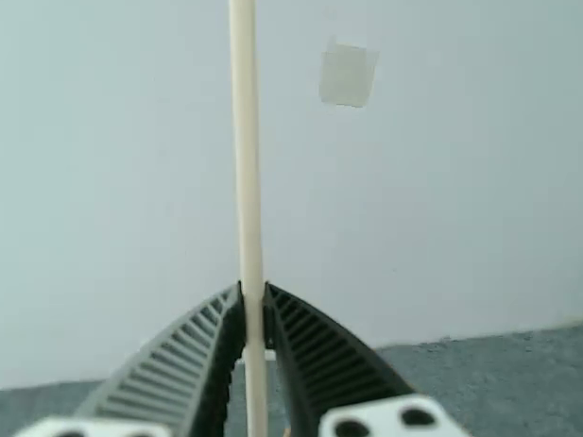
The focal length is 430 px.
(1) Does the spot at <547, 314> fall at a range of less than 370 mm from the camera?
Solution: no
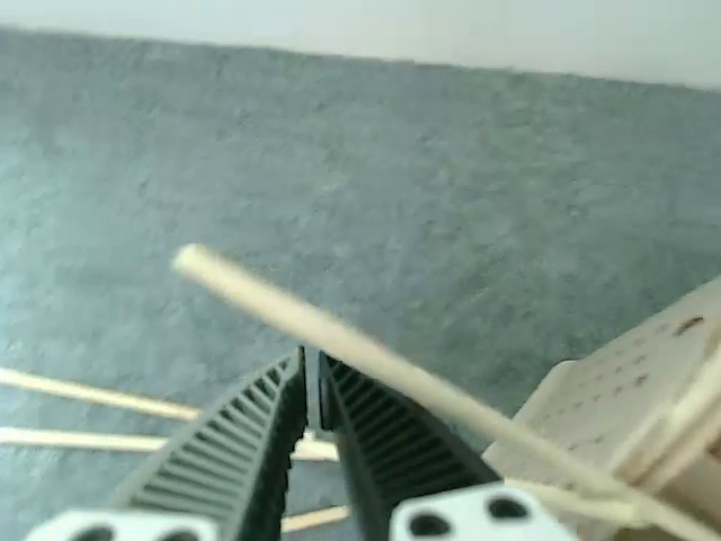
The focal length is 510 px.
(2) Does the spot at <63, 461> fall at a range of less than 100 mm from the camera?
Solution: no
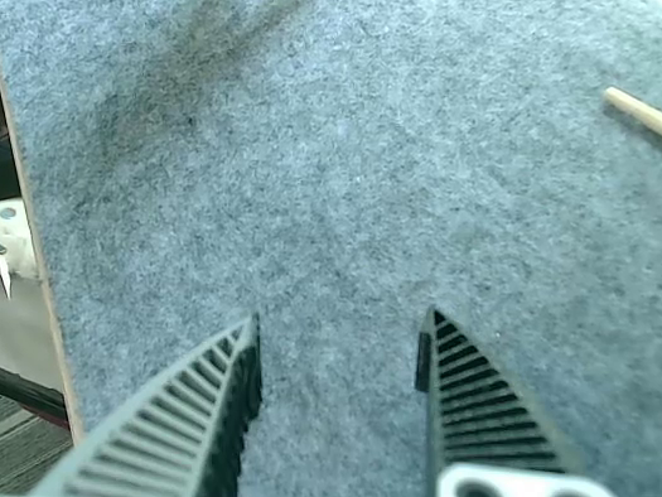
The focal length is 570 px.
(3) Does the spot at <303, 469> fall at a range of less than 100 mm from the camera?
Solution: no
